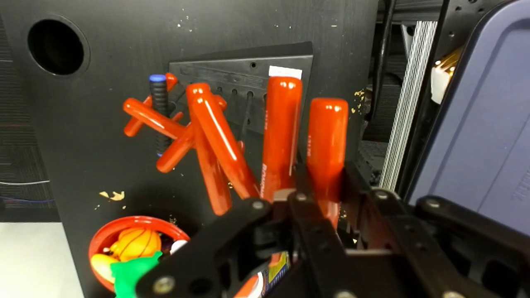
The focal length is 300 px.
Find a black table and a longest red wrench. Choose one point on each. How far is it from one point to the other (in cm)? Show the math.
Black table: pixel (103, 37), depth ≈ 40.9 cm
Longest red wrench: pixel (327, 136), depth ≈ 15.4 cm
Offset across the image ≈ 28.9 cm
Depth offset = 40.9 − 15.4 = 25.5 cm
Straight-line distance = √(offset across the image² + depth offset²) = √(28.9² + 25.5²) = 38.5 cm
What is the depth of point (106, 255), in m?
0.486
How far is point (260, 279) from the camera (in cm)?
43.2
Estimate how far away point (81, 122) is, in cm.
45.5
